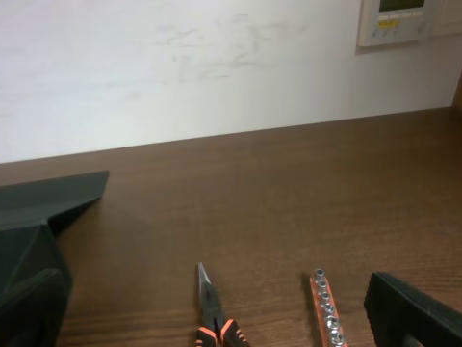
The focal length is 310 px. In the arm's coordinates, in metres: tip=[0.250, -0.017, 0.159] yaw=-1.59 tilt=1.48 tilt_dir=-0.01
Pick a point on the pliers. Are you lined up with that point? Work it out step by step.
Pliers: at (216, 326)
Going straight down, the gripper lands: below the picture
Error right in the picture ≈ -0.017 m
Error up in the picture ≈ 0.102 m
Picture right, in the arm's axes = (cos(yaw), sin(yaw)) = (cos(-1.59), sin(-1.59)) = (-0.019, -1.000)
Picture up, in the arm's axes = (-sin(yaw), cos(yaw)) = (1.000, -0.019)
Move = error right * picture right + error up * picture up = -0.017 * (-0.019, -1.000) + 0.102 * (1.000, -0.019) = (0.102, 0.015) m
Target = tip + move = (0.250, -0.017) + (0.102, 0.015) = (0.352, -0.002) m
Length of the move = sqrt(0.102^2 + 0.015^2) = 0.103 m
Lined up (within 0.02 m)? 0.103 >= 0.02, so no
